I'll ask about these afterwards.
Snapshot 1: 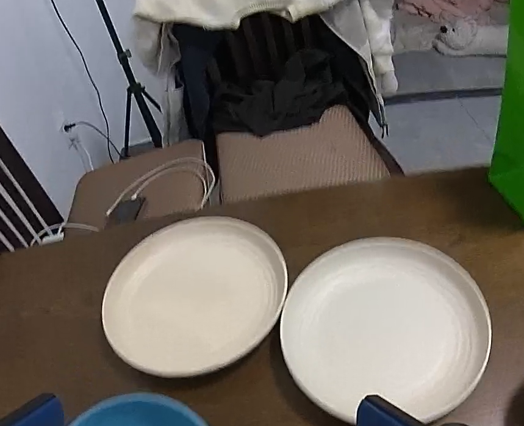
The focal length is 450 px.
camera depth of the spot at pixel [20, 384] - 428 millimeters.
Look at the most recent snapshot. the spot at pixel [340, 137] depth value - 1096 millimeters.
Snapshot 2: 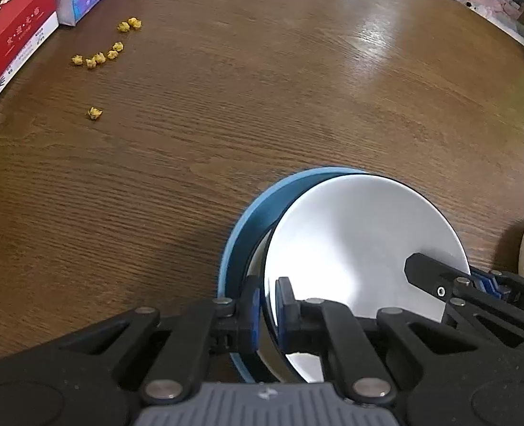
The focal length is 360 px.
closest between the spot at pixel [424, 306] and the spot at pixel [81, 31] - The spot at pixel [424, 306].
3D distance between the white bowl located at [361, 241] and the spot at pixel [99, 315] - 167 millimeters.
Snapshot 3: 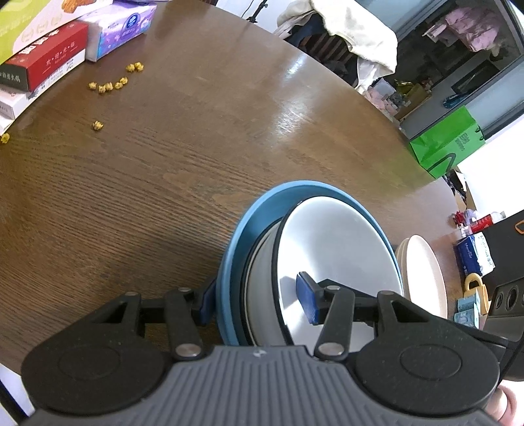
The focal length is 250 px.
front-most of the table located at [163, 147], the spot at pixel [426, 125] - The table located at [163, 147].
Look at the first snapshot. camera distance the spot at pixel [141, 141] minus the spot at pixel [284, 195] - 1169 millimeters.
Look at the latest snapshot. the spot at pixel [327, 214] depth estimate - 156 millimeters.
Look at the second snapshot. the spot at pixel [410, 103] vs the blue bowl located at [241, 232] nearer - The blue bowl located at [241, 232].
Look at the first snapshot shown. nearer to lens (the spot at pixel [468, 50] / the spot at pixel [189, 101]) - The spot at pixel [189, 101].
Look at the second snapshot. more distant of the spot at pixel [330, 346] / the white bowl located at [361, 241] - The white bowl located at [361, 241].
